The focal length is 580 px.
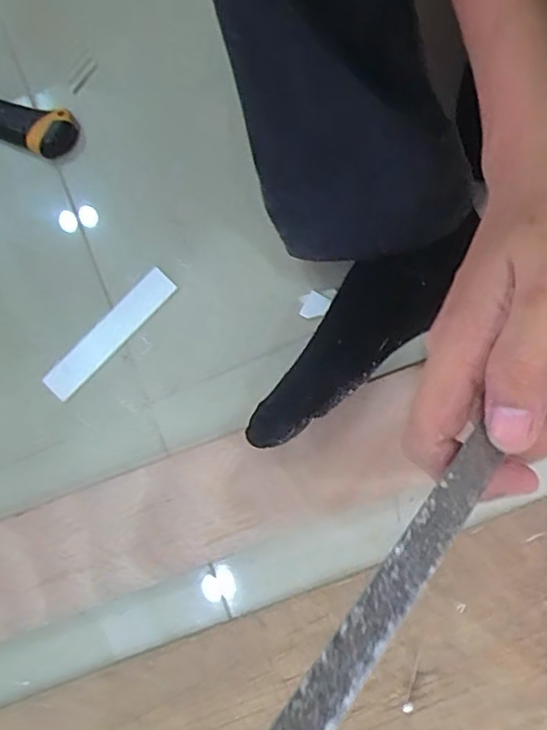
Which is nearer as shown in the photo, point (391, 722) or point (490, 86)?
point (490, 86)

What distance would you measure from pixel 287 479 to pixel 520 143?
26.9 cm

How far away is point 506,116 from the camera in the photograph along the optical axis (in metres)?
0.227

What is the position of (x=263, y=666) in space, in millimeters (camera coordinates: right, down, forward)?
(-7, 214, 409)

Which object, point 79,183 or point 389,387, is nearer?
point 389,387

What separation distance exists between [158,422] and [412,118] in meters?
0.276

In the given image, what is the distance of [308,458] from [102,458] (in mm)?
158

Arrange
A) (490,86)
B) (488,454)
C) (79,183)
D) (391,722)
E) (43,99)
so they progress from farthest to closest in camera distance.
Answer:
(43,99) > (79,183) > (391,722) > (490,86) > (488,454)

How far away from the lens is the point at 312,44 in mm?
321

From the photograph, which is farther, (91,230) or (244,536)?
(91,230)

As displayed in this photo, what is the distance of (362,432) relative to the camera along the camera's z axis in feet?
1.367

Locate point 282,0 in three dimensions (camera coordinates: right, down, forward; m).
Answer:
(0.005, -0.197, 0.312)

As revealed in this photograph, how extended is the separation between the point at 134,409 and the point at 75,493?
0.076 metres

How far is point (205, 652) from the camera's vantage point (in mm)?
408

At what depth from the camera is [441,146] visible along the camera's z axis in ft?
1.168

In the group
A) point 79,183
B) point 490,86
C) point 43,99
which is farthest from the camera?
point 43,99

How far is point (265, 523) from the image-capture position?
0.416m

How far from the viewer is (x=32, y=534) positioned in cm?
42.2

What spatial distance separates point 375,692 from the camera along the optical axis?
1.311 feet

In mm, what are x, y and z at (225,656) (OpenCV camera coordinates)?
(-34, 207, 407)

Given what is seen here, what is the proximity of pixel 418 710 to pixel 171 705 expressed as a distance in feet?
0.561

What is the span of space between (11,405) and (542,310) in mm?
938

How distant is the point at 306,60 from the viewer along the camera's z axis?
32.3cm
